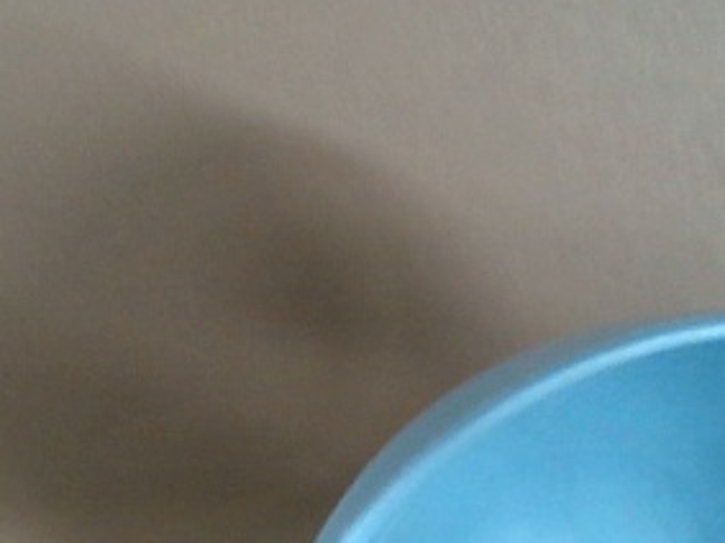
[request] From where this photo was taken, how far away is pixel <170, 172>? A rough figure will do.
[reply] 10 inches
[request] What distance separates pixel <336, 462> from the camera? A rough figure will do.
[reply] 11 inches
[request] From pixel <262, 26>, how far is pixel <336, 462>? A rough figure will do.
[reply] 5 inches
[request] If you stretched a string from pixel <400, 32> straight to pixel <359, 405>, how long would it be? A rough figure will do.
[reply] 4 inches
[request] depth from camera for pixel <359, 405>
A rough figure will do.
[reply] 11 inches
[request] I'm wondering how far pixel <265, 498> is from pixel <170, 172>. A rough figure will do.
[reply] 4 inches
